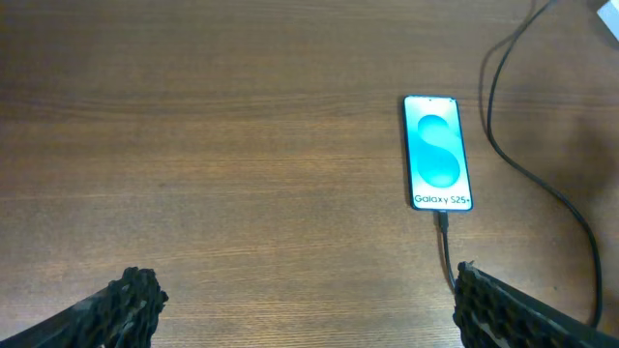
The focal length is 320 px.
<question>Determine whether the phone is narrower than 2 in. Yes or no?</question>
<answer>No.</answer>
